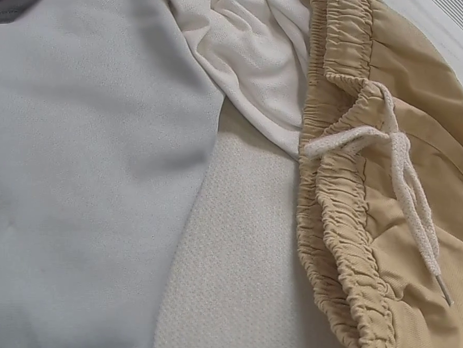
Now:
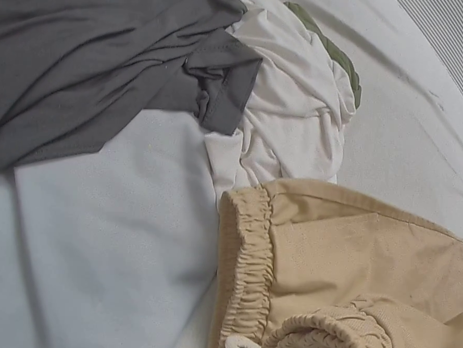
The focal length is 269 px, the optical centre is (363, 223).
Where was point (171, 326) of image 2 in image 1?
[149, 248]
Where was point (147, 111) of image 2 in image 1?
out of view
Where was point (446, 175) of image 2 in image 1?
[450, 60]
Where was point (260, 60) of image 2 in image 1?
out of view
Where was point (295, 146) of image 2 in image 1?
out of view
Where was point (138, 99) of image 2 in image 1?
out of view
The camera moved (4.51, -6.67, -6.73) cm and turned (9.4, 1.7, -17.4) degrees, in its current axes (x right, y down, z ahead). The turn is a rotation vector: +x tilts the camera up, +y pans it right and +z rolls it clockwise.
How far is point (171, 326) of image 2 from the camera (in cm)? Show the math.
Same point in image 1: (149, 248)
Lens distortion: too large to triangulate
Depth by eye ≈ 14.1 cm
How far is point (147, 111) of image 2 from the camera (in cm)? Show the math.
Same point in image 1: out of view, so can't triangulate
Depth by eye ≈ 13.7 cm
